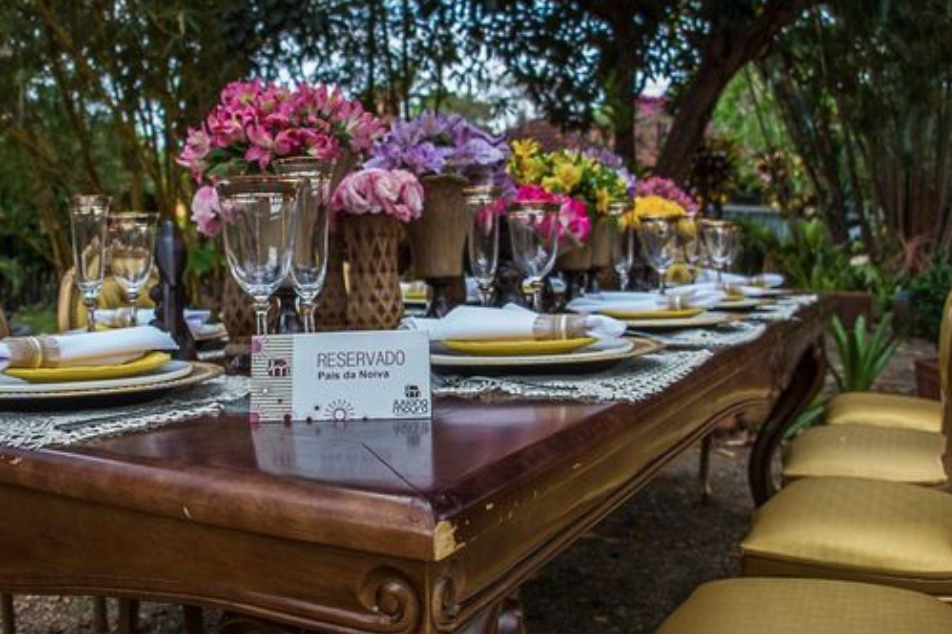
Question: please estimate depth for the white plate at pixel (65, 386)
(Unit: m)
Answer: 1.529 m

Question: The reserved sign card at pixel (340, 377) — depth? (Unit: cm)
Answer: 145.4 cm

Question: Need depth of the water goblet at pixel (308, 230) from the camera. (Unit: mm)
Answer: 1651 mm

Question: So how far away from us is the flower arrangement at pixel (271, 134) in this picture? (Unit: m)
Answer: 1.813 m

